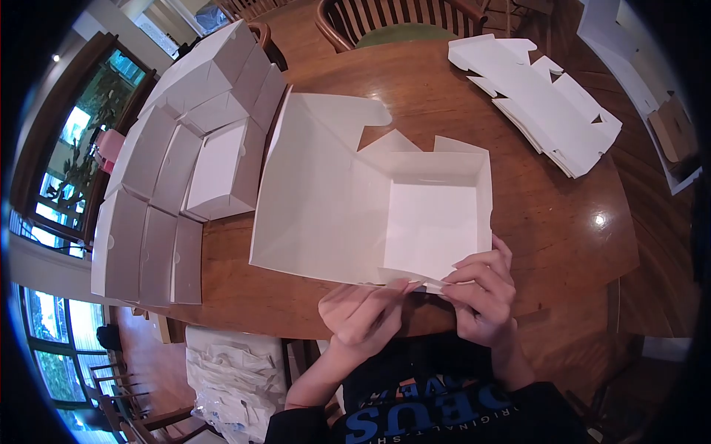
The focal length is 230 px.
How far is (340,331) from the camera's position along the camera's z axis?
18.1cm

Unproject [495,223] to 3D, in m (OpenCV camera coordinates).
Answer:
(0.186, -0.008, 0.273)

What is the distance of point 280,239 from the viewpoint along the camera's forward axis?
166 millimetres

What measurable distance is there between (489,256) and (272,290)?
293 millimetres

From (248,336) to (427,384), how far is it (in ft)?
1.82

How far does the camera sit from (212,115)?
32.1 cm

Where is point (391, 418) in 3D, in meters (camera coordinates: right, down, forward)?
(0.042, 0.243, 0.217)

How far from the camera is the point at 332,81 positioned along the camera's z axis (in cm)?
41.2

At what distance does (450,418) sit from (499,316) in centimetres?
15.6

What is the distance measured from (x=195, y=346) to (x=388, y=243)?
83.6cm

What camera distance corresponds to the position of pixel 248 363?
1.733 ft

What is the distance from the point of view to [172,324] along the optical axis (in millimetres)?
1029

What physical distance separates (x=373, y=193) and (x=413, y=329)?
18.2 centimetres

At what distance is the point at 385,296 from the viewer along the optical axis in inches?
7.23

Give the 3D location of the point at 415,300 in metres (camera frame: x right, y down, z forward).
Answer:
(0.070, 0.089, 0.271)

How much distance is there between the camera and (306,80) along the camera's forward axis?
0.43 meters

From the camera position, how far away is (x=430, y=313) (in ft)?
0.87
